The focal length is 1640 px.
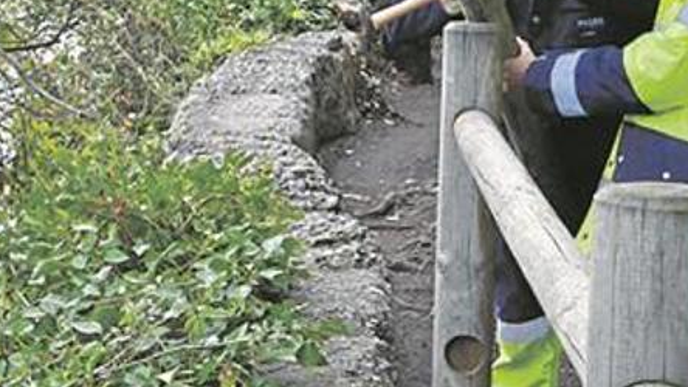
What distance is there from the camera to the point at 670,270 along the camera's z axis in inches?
77.3

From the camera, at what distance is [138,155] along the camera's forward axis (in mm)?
5364

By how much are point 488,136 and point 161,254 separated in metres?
0.93

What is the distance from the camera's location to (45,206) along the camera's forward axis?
14.2 feet

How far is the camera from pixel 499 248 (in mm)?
4333

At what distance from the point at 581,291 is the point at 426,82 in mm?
10375

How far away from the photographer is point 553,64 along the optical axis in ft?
13.3

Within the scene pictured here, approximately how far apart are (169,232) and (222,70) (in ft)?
17.0

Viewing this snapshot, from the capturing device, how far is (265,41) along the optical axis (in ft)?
34.7

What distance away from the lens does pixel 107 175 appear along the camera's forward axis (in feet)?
14.8

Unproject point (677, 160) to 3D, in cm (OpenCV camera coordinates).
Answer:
(83, -8, 408)

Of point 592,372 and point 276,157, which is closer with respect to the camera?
point 592,372

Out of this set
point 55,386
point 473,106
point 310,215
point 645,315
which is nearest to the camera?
point 645,315

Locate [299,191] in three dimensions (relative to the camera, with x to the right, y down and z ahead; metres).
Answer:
(-0.16, -0.01, 6.05)

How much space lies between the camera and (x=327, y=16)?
39.9ft

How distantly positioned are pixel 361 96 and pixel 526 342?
22.9 ft

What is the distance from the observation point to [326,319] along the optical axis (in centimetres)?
416

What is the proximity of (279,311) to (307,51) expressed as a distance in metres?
6.32

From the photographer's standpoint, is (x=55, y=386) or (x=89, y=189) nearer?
(x=55, y=386)

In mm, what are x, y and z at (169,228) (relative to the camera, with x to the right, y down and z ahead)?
(-459, 92, 4300)

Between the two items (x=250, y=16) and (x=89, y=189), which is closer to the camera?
(x=89, y=189)

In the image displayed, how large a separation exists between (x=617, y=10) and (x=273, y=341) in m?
1.37

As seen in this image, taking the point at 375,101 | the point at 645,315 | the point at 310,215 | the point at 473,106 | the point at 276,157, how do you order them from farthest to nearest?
the point at 375,101
the point at 276,157
the point at 310,215
the point at 473,106
the point at 645,315
